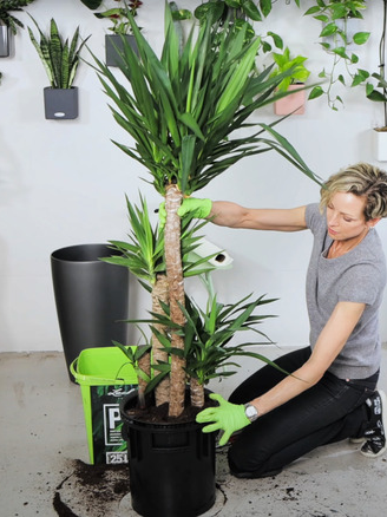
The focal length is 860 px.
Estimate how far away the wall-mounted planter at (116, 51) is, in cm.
340.0
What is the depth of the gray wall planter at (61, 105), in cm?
342.2
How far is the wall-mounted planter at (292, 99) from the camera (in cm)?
352.1
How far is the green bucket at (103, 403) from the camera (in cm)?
272.5
